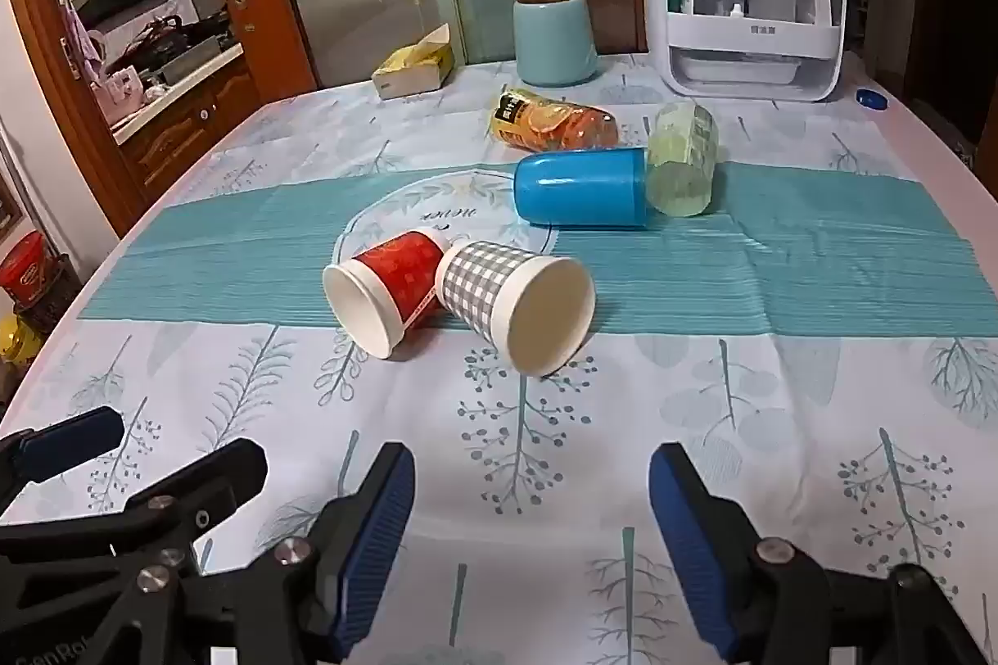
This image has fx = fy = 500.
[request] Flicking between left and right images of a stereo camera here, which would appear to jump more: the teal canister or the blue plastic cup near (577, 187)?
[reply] the blue plastic cup
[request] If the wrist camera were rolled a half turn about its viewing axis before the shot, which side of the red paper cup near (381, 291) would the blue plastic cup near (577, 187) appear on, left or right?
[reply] left
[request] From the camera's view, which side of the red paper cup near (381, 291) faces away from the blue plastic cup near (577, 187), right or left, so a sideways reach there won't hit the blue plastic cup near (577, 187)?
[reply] left
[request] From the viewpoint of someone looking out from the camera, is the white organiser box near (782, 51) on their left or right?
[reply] right
